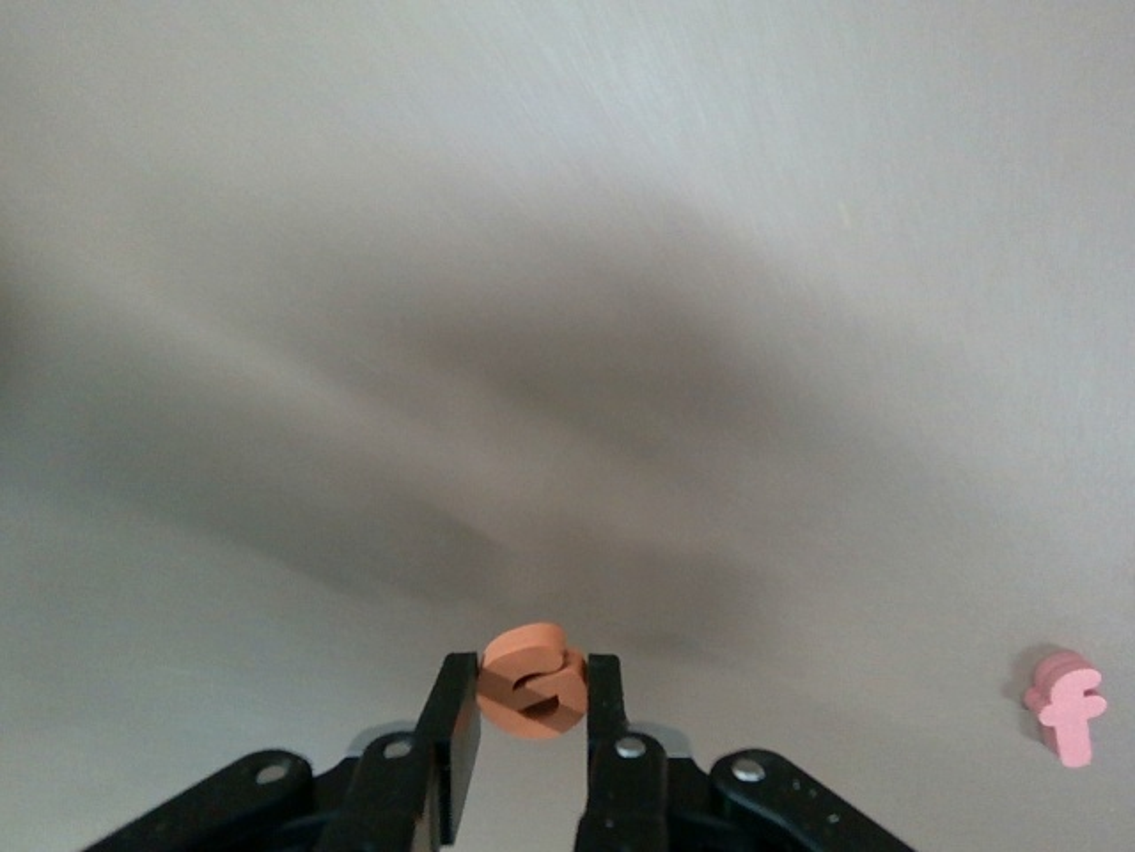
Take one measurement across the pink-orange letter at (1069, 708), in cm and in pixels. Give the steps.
Real size ~ 1.8 cm
Edges: (1040, 725), (1099, 692)
Size in pixels = sqrt((1099 - 1040)**2 + (725 - 692)**2) = 68 px
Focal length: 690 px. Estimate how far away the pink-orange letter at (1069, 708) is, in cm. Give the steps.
Distance = focal length * real size / size in pixels = 690 * 1.8 / 68 = 18.3 cm
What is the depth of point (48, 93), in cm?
15.4
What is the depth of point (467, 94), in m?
0.150
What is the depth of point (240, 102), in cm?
15.3
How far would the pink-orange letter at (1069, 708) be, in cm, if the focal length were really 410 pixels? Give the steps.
Distance = focal length * real size / size in pixels = 410 * 1.8 / 68 = 10.9 cm
